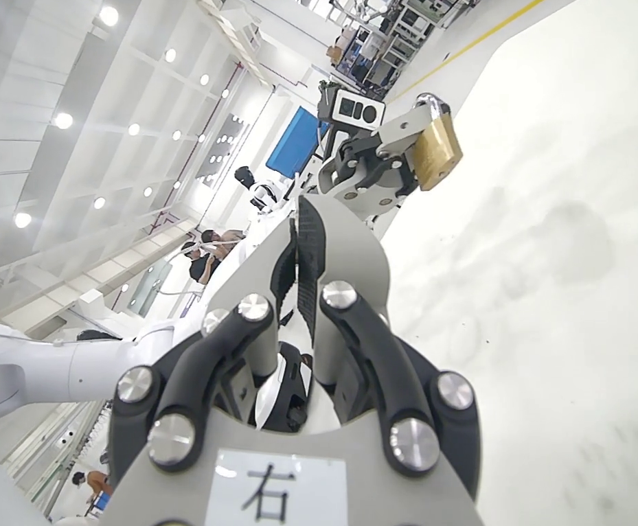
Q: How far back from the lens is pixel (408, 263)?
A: 49.4 centimetres.
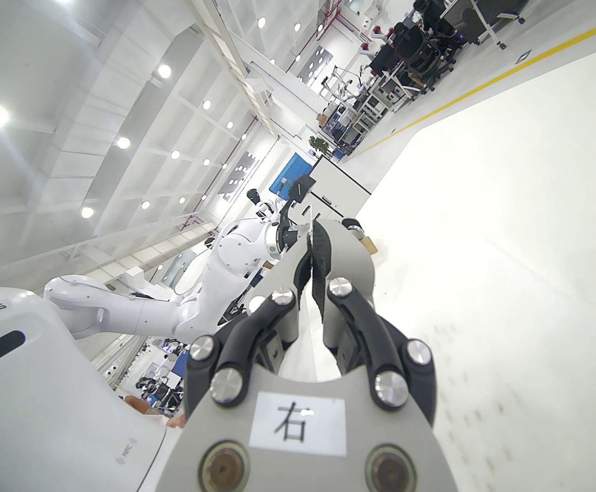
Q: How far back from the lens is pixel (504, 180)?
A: 25.8 centimetres.
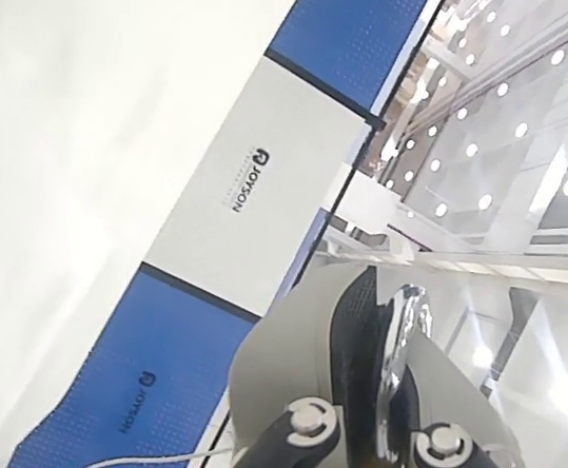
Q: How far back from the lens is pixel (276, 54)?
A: 319.4 centimetres.
